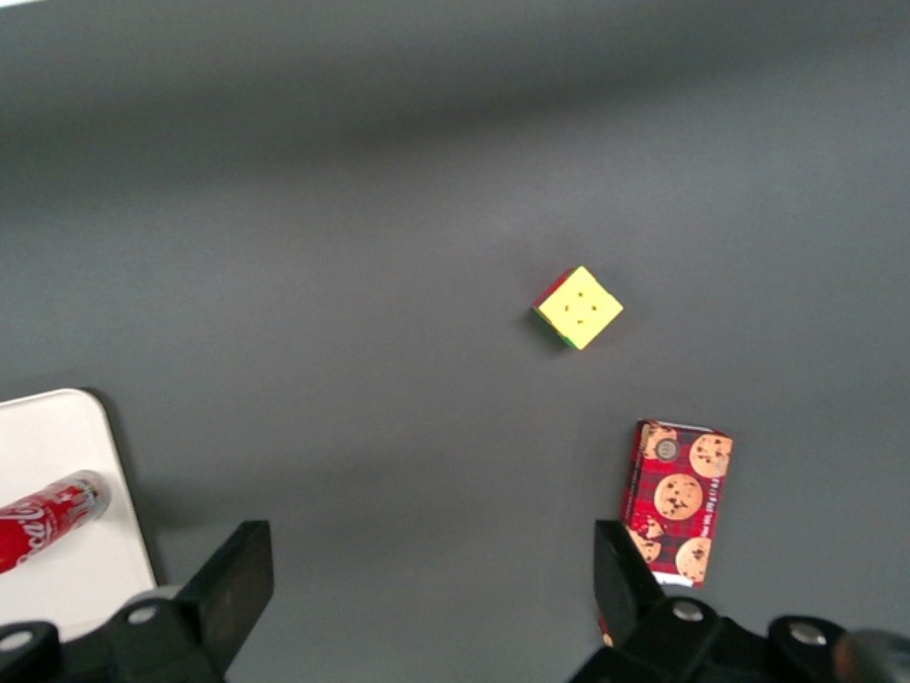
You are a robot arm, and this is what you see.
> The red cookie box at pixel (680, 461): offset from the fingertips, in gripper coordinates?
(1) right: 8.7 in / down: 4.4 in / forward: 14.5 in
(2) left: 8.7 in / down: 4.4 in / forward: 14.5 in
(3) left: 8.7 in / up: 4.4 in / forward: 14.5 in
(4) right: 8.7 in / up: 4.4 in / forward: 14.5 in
1
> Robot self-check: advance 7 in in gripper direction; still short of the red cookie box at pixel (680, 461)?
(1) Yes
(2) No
1
